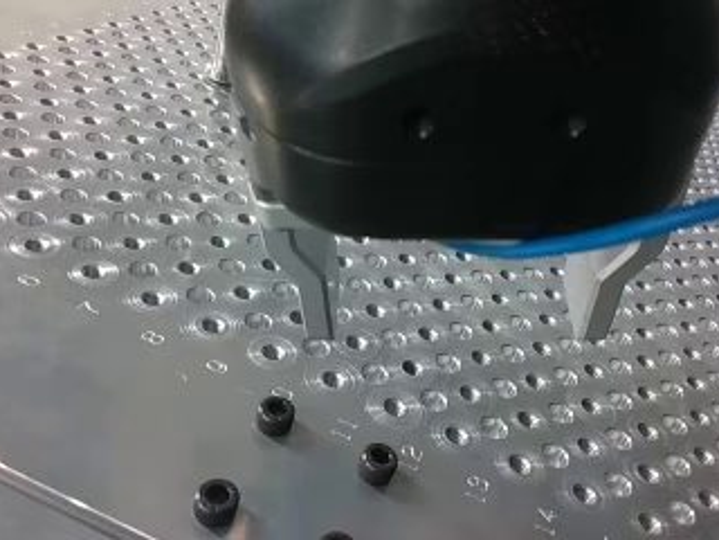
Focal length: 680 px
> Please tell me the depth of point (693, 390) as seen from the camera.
Around 24.8 centimeters.
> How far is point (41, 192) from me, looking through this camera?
24.1 centimeters, roughly.
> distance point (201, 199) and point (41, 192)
They're about 5.3 centimeters apart.
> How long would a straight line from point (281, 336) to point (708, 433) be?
Around 15.1 centimeters.
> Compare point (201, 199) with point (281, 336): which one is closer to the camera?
That's point (281, 336).
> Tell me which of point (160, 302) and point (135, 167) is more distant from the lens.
The farther one is point (135, 167).
